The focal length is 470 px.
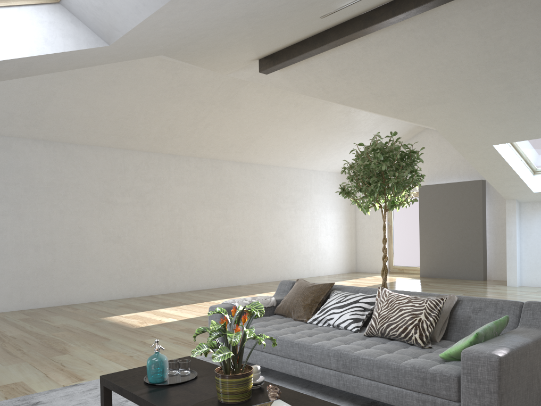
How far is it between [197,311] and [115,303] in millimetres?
1939

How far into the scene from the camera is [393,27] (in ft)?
18.7

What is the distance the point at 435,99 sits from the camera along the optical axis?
6.76 metres

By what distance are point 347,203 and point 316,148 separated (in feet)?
8.43

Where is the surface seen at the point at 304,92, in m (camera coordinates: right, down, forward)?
(0.54, -1.74, 7.59)

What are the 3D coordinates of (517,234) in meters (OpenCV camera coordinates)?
(4.86, 0.62, 8.96)

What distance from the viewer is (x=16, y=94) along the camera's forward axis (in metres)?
7.05

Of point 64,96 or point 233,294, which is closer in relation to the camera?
point 64,96

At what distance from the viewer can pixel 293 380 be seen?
11.7 feet

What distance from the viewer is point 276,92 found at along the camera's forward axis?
8.59m

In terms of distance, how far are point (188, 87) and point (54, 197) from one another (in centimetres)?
294

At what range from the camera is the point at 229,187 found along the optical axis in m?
10.6

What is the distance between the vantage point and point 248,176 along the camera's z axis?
10926mm

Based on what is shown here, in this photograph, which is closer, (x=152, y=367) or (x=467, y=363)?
(x=467, y=363)

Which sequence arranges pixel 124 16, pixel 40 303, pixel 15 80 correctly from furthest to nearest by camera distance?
pixel 40 303 > pixel 15 80 > pixel 124 16

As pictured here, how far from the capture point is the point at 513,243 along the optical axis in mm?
8954

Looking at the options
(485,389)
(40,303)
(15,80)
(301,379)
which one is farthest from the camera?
(40,303)

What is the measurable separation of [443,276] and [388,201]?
7620 mm

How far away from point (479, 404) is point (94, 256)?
7.62m

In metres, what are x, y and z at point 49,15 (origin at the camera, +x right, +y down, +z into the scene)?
(-1.41, -1.20, 3.25)

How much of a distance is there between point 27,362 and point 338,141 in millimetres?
8244

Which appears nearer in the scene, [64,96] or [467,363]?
[467,363]

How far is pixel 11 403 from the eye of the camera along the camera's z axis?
10.8 ft
